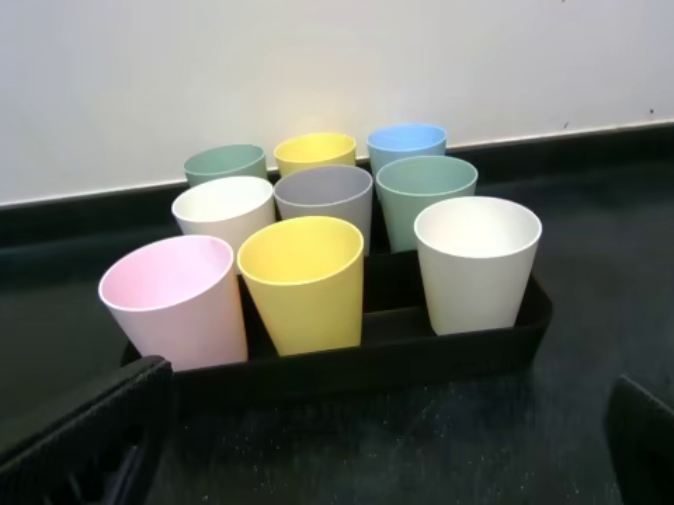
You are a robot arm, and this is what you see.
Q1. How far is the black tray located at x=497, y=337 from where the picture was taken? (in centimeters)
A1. It's 27 centimeters away.

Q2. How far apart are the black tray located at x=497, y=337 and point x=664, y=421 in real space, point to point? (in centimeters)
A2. About 21 centimeters, straight-line.

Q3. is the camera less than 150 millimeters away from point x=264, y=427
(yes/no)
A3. No

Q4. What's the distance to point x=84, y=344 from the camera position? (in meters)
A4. It's roughly 0.36 meters from the lens.

